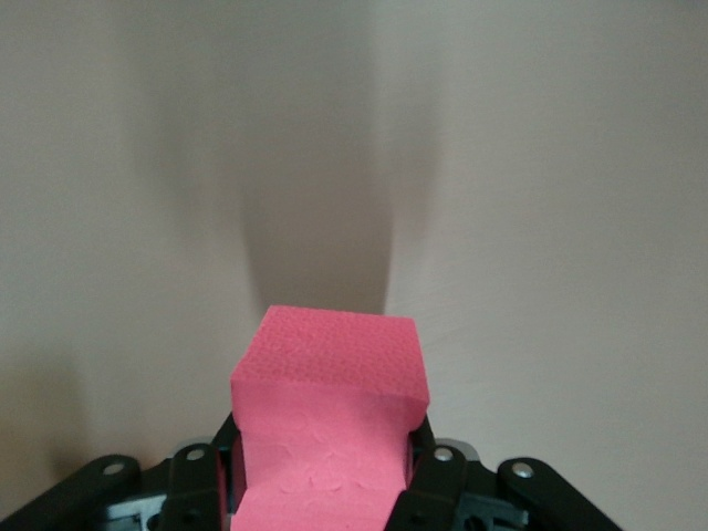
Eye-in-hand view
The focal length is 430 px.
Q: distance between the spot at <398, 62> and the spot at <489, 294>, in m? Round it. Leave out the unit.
0.12
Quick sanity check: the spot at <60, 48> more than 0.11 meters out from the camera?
yes
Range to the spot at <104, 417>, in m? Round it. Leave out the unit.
0.25
